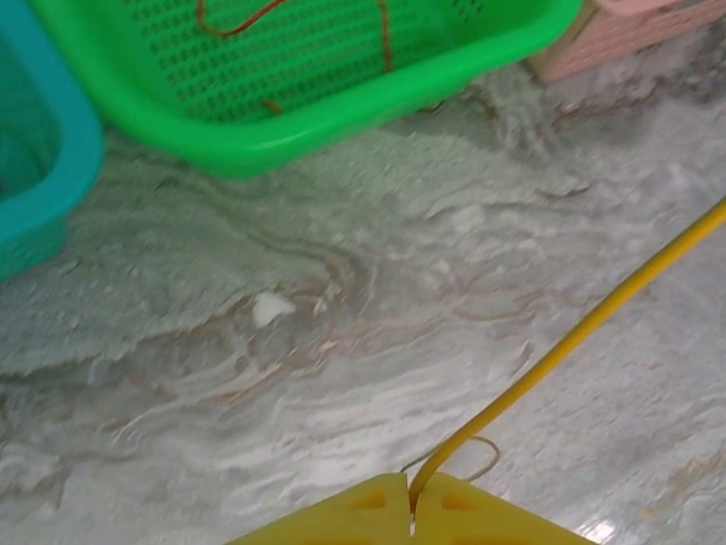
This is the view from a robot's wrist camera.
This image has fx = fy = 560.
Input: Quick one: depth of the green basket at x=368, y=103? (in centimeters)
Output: 24.6 cm
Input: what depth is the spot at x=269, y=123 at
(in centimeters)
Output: 23.5 cm
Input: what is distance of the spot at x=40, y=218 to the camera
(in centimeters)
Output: 19.9 cm
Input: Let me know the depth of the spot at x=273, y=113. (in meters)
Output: 0.342 m
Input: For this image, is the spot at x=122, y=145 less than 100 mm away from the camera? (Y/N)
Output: N
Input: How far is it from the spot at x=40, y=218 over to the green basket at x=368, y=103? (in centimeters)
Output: 13.3 cm
